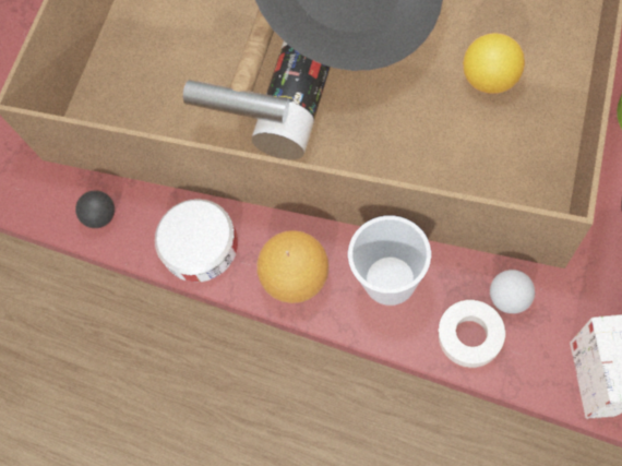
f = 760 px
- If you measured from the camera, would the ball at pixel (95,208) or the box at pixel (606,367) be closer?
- The box
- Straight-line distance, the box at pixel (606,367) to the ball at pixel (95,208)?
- 53.0 cm
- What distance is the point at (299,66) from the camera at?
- 83.2 cm
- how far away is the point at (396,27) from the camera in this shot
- 83.3 cm
